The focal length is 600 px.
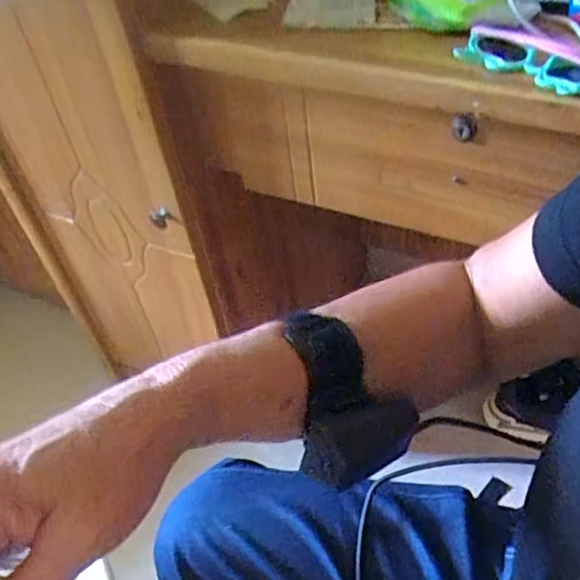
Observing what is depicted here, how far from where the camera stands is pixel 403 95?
0.50m

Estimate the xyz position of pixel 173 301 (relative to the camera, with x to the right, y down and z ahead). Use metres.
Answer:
(-0.160, 0.019, 0.859)

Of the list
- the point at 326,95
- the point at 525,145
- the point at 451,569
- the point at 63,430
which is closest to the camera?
the point at 63,430

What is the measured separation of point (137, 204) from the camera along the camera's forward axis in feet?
2.44

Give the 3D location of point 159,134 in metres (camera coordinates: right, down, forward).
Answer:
(-0.132, -0.158, 0.658)

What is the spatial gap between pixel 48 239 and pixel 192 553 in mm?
574

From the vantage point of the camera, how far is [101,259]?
87.6 cm

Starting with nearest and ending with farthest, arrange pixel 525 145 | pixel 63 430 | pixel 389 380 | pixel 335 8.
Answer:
pixel 63 430
pixel 389 380
pixel 525 145
pixel 335 8

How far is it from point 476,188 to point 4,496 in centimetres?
45.8

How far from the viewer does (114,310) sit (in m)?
0.94

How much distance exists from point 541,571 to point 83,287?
0.82m

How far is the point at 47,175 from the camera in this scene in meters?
0.80

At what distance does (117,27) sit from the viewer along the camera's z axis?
564mm

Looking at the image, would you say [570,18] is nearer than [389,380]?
No

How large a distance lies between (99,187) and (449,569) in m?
0.58

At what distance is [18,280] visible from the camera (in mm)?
1316

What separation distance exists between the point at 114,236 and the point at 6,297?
73.3cm

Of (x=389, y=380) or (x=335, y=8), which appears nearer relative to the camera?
(x=389, y=380)

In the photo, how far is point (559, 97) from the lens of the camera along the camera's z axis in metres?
0.44

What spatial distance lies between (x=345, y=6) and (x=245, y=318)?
443 millimetres

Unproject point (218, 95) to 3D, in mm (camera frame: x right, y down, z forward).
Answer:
(-67, -187, 617)

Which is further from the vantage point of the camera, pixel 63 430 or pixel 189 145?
pixel 189 145

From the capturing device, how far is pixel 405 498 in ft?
1.54
